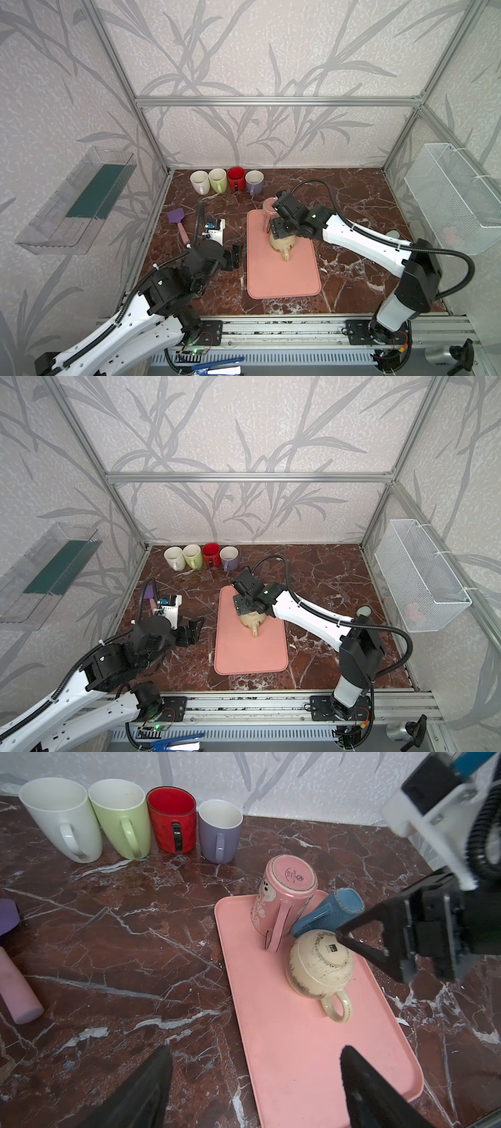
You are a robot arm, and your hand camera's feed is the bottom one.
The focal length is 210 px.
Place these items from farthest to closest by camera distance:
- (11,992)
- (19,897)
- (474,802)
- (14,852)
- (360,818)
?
(360,818), (14,852), (19,897), (11,992), (474,802)

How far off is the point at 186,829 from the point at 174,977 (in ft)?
0.875

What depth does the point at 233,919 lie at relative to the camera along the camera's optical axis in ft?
1.325

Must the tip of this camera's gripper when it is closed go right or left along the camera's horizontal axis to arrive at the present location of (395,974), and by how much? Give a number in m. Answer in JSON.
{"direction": "right", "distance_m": 0.116}

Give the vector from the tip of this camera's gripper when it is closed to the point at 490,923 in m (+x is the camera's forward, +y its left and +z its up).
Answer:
(0.041, -0.158, 0.061)

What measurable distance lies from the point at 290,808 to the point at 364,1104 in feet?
2.310

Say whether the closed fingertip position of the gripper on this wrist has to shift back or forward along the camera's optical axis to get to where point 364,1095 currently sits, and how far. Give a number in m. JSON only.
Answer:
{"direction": "back", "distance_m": 0.021}

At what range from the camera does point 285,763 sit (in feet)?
1.752

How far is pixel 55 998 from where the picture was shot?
29.1 centimetres

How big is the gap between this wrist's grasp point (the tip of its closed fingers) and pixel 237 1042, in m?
0.231

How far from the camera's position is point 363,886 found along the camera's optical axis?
53.5cm

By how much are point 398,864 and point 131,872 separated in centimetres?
71.4

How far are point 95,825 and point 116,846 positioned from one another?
0.136 feet

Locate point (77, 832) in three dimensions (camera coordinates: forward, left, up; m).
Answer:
(0.343, 0.272, 0.158)

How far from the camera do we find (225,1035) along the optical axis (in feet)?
1.014

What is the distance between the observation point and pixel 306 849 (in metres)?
0.564

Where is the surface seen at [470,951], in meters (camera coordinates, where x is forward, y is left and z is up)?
(0.153, -0.167, -0.008)

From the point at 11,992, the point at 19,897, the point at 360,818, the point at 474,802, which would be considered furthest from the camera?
the point at 360,818

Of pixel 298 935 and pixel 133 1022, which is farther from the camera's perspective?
pixel 298 935

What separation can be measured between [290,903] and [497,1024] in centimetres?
50.0

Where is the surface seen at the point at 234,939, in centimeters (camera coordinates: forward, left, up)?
(38.3, 2.8, 0.1)

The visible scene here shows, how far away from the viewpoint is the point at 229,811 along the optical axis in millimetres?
442

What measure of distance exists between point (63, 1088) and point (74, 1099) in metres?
0.018

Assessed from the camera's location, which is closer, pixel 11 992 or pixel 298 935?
pixel 11 992

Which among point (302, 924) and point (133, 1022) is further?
point (302, 924)

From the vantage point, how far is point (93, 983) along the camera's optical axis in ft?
1.016

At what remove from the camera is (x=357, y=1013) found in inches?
14.21
